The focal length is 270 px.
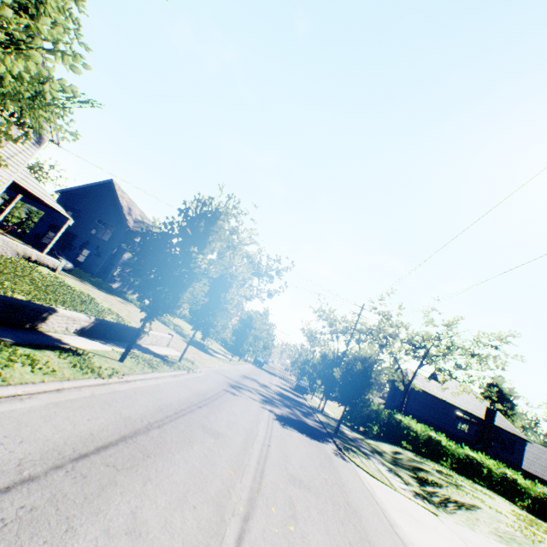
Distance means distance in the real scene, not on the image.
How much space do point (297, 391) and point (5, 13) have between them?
41.6 metres

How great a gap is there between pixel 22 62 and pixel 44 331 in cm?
867

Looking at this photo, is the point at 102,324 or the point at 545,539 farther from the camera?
the point at 545,539

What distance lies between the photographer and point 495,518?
13023 mm

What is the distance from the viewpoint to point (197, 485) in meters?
5.02

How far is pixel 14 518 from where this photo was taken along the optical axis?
2848 mm

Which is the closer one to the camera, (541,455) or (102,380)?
(102,380)

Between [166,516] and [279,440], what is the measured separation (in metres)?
7.40

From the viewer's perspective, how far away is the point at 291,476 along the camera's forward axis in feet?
25.0

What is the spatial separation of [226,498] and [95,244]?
33410mm

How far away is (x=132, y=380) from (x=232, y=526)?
19.7 ft

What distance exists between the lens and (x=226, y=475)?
588 centimetres

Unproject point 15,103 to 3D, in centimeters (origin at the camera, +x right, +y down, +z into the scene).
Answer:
(-325, -214, 345)

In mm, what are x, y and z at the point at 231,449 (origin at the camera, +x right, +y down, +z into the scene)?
(-1143, 4746, 7391)

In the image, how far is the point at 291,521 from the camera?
17.5 ft

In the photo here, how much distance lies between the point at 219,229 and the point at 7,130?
7.82 m

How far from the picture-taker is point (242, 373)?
26266mm

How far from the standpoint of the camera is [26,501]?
122 inches

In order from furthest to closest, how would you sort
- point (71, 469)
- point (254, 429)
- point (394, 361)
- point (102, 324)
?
point (394, 361) > point (102, 324) > point (254, 429) > point (71, 469)

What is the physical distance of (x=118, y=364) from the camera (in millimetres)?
9406

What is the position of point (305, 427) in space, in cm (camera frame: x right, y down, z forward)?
(184, 886, 1570)

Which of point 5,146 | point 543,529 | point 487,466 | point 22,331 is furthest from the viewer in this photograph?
point 487,466

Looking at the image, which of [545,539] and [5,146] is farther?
[5,146]
